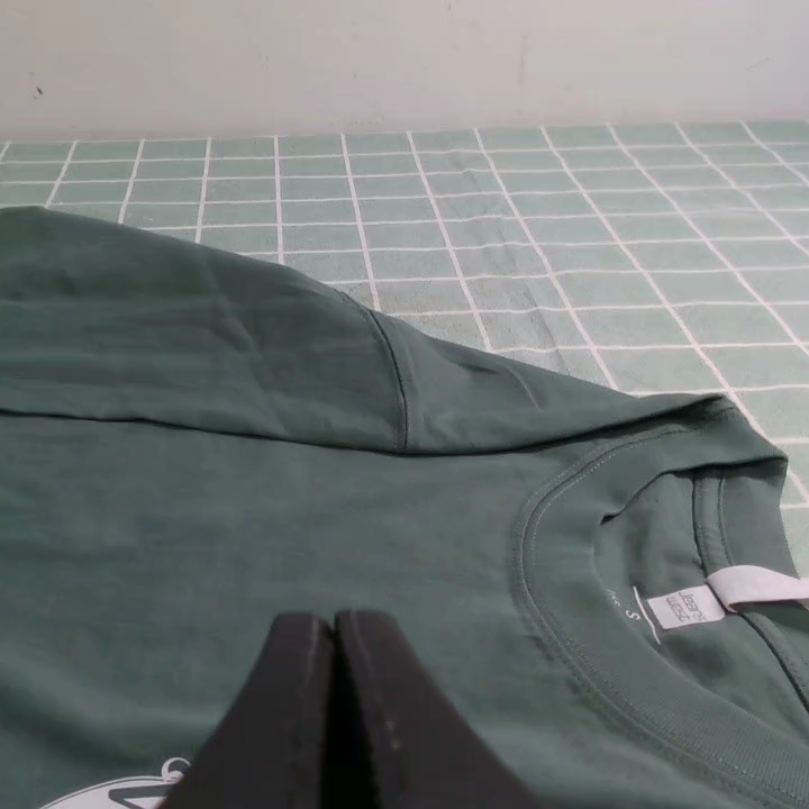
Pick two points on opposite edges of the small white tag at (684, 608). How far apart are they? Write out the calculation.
Actual span: about 2.2 cm
Endpoints: (654, 615), (719, 600)
Apparent span = sqrt((719 - 654)^2 + (615 - 600)^2) = 67 px
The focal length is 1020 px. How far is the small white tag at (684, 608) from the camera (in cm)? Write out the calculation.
Depth = focal length * actual span / apparent span = 1020 * 2.2 / 67 = 33.5 cm
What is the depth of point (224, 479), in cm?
39.6
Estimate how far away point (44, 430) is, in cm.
42.1
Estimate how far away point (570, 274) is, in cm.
54.3
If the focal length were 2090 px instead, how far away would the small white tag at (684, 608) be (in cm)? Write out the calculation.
Depth = focal length * actual span / apparent span = 2090 * 2.2 / 67 = 68.6 cm
